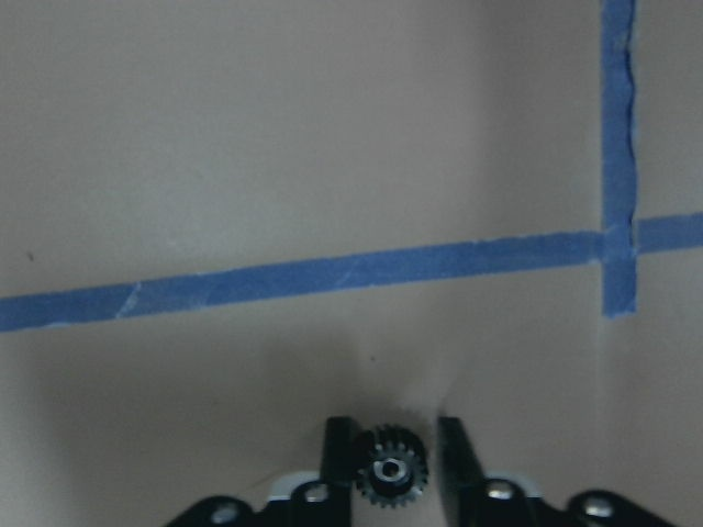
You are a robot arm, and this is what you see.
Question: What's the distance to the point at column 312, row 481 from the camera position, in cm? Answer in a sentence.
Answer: The z-distance from the camera to the point at column 312, row 481 is 11.6 centimetres.

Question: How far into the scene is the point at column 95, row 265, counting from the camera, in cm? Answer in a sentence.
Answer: The point at column 95, row 265 sits 14.3 centimetres from the camera.

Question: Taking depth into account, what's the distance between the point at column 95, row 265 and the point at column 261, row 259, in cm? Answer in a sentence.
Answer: The actual distance between the point at column 95, row 265 and the point at column 261, row 259 is close to 4.7 centimetres.

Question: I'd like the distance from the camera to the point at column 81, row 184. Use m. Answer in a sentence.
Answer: From where the picture was taken, the point at column 81, row 184 is about 0.138 metres away.

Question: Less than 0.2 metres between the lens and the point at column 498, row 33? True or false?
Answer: True

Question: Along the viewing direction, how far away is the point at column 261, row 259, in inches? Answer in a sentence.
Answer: Along the camera's viewing axis, the point at column 261, row 259 is 5.7 inches out.

